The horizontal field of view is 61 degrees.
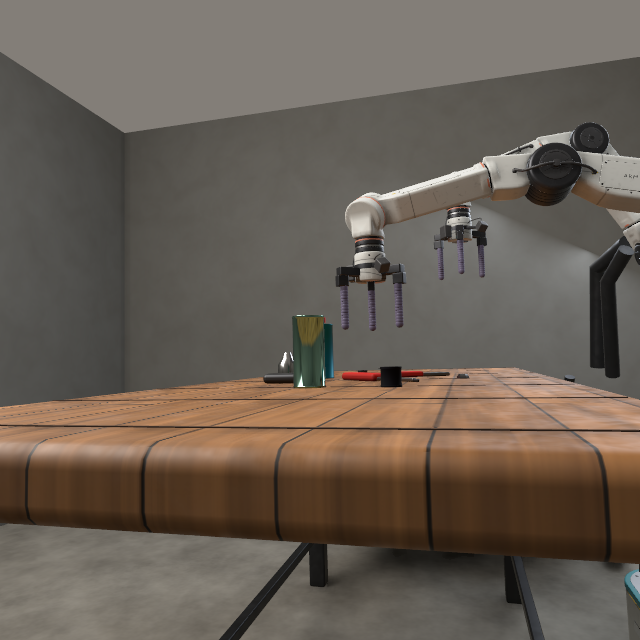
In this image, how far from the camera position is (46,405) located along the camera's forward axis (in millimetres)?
712

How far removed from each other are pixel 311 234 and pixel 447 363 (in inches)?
49.15

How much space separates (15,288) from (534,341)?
119.88 inches

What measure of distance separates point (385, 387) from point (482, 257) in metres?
0.787

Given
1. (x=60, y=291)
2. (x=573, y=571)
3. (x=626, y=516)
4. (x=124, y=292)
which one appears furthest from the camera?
(x=124, y=292)

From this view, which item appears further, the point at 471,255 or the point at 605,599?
the point at 471,255

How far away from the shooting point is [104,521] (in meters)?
0.355

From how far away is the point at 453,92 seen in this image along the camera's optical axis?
3.504 meters

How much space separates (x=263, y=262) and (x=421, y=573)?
230.0 cm

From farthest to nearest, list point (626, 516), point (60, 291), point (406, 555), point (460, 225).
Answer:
1. point (60, 291)
2. point (406, 555)
3. point (460, 225)
4. point (626, 516)

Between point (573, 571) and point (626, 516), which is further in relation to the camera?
point (573, 571)

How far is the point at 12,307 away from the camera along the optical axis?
3.022 m

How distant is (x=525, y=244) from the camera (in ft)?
10.938

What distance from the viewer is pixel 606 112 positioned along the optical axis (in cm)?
326.2

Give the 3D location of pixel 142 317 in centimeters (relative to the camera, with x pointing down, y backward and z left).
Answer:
(-1.8, -398.6, 130.8)

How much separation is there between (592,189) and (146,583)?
2.033 m

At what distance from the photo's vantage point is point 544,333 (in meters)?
3.275

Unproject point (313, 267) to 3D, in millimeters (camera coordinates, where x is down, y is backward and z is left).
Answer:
(-357, -3673, 44)

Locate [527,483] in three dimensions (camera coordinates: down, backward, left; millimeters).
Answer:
(87, -289, -111)

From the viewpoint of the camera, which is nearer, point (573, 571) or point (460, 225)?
point (460, 225)

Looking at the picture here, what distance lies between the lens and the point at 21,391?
305.9cm

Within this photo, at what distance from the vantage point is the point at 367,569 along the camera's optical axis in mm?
2174

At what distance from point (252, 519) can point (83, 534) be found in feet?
9.227
